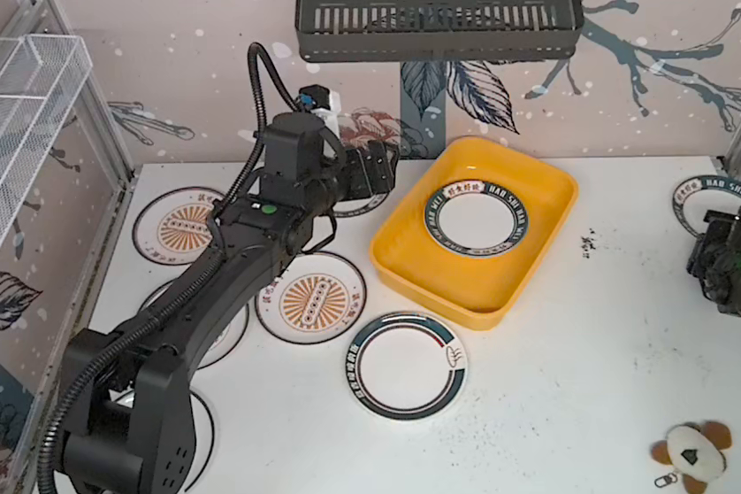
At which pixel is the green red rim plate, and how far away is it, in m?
(401, 366), 0.952 m
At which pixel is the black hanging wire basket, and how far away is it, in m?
(346, 14), 0.952 m
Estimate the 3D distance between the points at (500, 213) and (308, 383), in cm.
44.1
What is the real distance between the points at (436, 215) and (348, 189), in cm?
35.9
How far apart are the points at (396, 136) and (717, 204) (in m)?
0.596
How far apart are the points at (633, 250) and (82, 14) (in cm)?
98.4
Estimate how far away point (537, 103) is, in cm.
117.1
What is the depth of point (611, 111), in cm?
119.5
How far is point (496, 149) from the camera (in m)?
1.202
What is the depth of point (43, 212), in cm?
101.7
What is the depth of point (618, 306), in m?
1.029
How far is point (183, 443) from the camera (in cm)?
50.7
